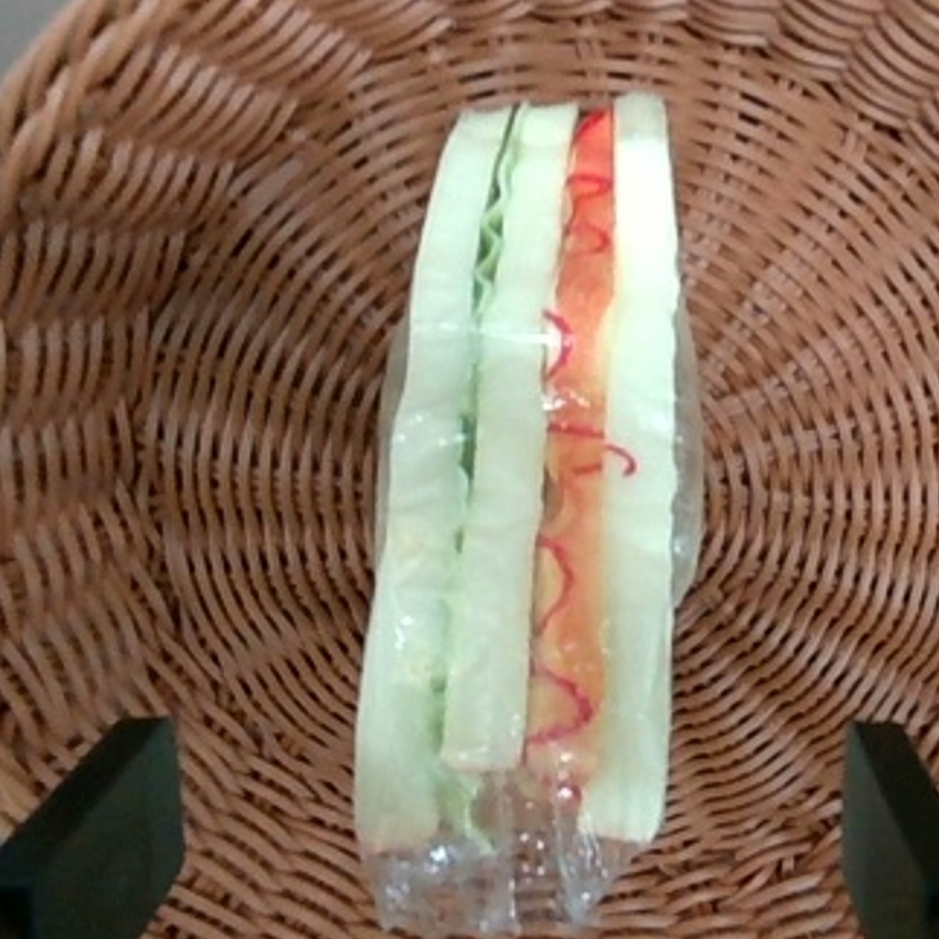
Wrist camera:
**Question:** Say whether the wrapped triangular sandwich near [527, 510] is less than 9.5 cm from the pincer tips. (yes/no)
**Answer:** Yes

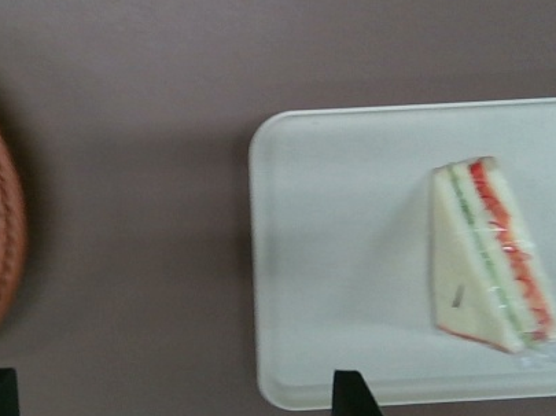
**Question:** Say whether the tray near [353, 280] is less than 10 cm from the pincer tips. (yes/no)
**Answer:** No

